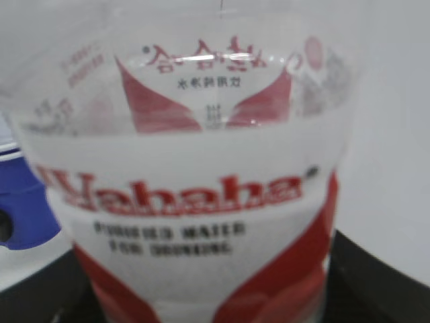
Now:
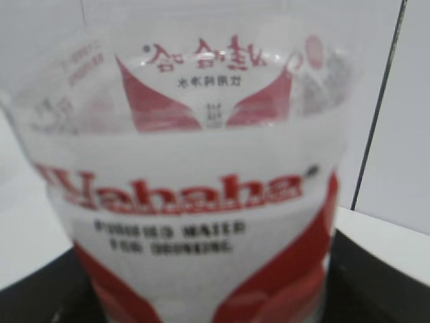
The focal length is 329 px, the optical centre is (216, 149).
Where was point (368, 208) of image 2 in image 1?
out of view
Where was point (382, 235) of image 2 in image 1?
out of view
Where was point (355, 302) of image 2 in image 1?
on the gripper
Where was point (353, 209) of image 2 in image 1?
out of view
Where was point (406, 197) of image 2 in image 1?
out of view
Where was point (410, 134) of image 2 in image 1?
out of view
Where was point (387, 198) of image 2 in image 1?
out of view
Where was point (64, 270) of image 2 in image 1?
on the gripper
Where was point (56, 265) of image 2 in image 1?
on the gripper
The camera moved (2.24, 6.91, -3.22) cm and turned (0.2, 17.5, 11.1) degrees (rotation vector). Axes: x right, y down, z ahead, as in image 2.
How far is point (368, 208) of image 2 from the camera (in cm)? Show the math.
Match in image 1: out of view, so can't triangulate
Depth by eye: about 35.1 cm
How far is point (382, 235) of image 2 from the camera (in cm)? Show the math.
Match in image 1: out of view, so can't triangulate
Depth by eye: about 32.9 cm
